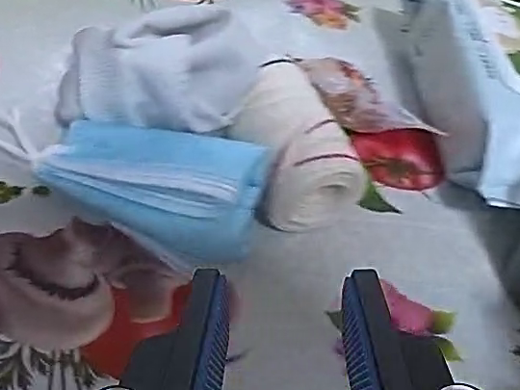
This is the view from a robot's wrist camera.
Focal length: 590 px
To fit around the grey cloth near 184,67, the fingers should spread 4.6 cm.
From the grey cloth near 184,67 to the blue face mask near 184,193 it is 5.1 cm.
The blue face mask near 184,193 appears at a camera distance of 20.6 cm.
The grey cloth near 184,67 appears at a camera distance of 22.8 cm.
